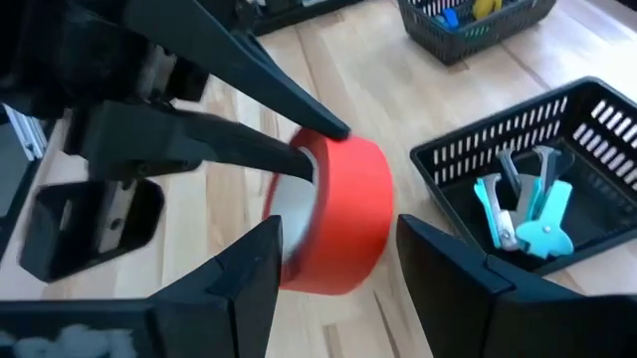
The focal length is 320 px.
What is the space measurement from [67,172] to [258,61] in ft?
1.361

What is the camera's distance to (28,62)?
107 mm

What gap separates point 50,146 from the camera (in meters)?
0.438

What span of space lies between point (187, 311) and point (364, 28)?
45.7 cm

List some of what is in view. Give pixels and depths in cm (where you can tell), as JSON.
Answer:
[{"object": "pale core", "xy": [294, 207]}, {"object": "red tape roll", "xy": [338, 215], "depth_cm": 9.8}]

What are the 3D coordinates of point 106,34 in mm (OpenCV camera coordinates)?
(-71, -48, 108)

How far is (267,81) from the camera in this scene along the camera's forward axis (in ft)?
0.348

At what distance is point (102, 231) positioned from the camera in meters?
0.136

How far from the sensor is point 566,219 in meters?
0.238

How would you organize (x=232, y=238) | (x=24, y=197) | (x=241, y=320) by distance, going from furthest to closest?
(x=24, y=197) → (x=232, y=238) → (x=241, y=320)

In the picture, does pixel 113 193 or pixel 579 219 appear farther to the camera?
pixel 579 219

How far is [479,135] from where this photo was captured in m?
0.247

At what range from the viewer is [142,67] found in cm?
12.0

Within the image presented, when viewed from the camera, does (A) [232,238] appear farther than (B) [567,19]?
No

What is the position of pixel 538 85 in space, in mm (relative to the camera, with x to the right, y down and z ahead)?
(220, -91, 318)

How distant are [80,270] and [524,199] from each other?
263mm

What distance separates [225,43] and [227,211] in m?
0.229

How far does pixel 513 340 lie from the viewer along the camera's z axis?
2.14 inches
